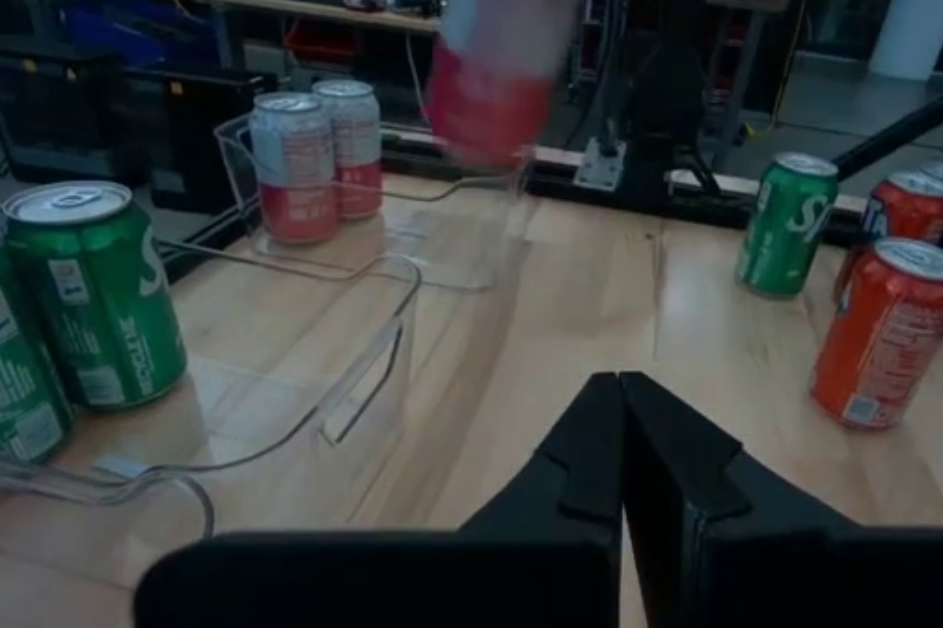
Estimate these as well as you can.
Query: From the camera's view, the green can @ (81, 245) is not on which side of the red soda can @ (511, 10): right or left?
Result: right
Query: In a horizontally flipped copy of this image, which side of the red soda can @ (511, 10) would the green can @ (81, 245) be on, right or left?
Result: right
